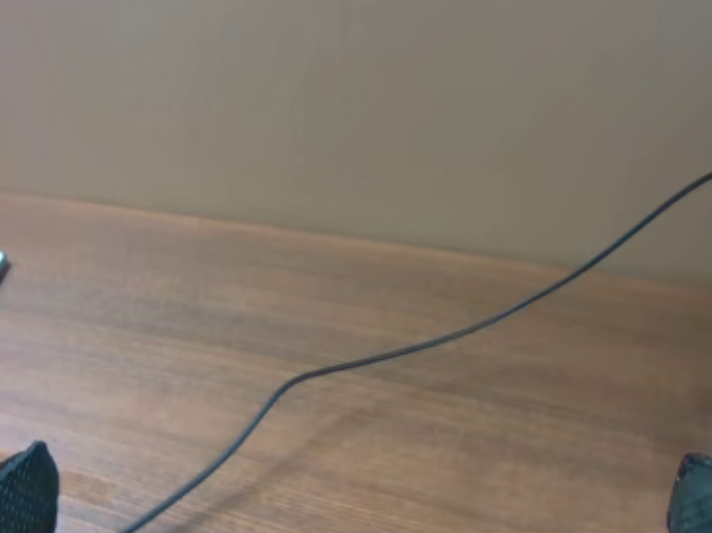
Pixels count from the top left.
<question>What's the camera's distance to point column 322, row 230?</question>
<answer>68.3 cm</answer>
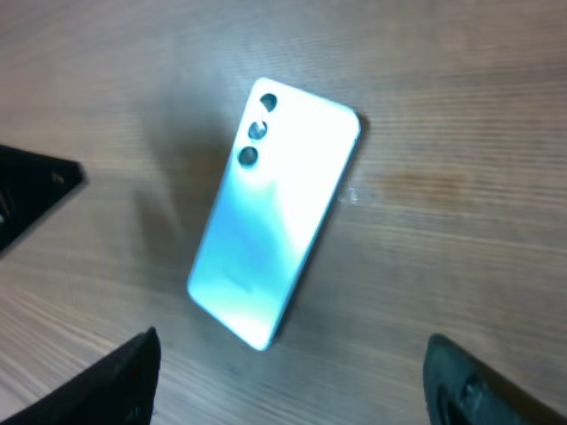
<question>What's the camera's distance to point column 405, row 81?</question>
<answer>19.1 cm</answer>
